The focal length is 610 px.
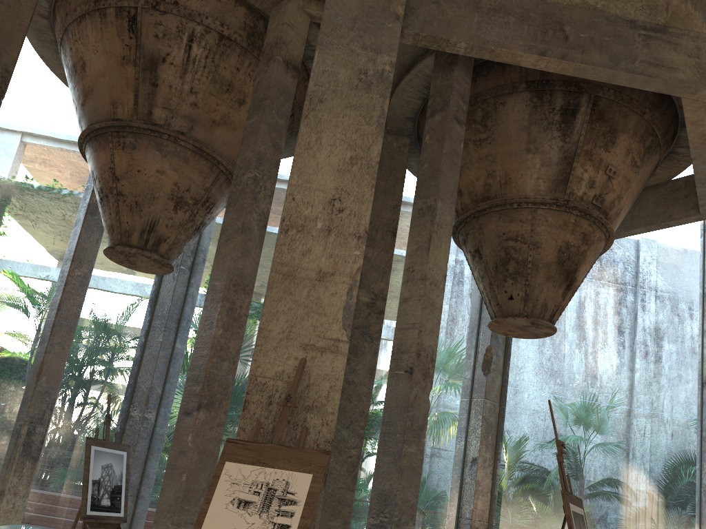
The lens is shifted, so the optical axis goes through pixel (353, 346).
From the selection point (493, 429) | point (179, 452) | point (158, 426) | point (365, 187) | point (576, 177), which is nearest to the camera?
point (365, 187)

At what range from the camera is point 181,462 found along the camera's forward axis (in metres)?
5.27

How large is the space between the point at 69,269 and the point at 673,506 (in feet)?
161

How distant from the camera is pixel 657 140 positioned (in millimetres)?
7153

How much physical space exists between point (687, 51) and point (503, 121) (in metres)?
1.87

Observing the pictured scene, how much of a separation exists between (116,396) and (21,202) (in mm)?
14528

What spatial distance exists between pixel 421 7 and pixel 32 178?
4149 cm

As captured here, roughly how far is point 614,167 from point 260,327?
16.2 ft

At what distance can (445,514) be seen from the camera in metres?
40.2

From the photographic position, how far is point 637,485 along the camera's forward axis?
155 feet

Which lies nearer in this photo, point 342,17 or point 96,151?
point 342,17

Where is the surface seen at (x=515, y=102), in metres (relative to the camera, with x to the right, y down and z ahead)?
(1.82, -2.74, 6.80)

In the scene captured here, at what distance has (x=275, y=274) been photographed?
4.20 m

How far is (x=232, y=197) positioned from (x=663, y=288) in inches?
2074

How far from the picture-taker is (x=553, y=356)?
49870 mm

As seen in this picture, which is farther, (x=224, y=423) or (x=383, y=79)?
(x=224, y=423)

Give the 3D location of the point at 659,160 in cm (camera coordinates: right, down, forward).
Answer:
(383, -232, 757)

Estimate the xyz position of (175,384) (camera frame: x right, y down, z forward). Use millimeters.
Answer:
(-10078, 2178, 34394)

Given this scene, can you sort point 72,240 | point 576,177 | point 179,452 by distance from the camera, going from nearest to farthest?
point 179,452
point 576,177
point 72,240

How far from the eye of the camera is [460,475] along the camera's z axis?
1531 inches

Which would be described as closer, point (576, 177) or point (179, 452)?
point (179, 452)

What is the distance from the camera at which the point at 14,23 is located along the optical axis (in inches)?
244

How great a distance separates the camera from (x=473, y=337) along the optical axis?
4051cm
